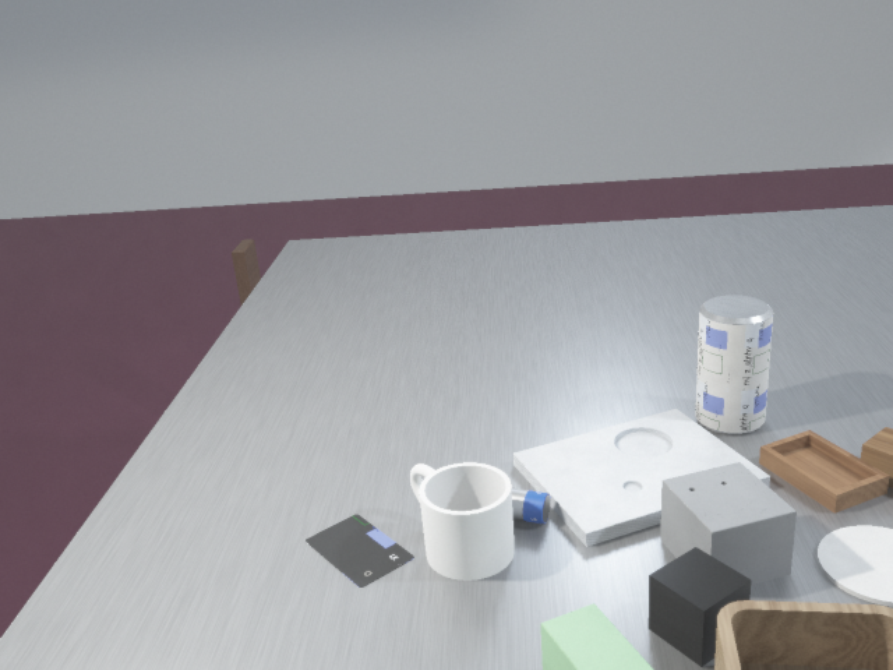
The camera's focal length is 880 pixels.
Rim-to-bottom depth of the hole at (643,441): 5 mm
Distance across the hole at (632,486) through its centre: 18 mm
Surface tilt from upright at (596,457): 90 deg
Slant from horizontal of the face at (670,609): 90 deg
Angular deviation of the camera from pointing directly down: 67 deg
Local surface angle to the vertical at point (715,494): 90 deg
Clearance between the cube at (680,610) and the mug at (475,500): 123 mm
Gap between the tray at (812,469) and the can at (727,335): 42 mm
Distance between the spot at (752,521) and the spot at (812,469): 177 mm
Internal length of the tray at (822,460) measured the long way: 77 mm
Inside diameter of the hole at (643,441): 55 mm
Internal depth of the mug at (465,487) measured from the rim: 56 mm
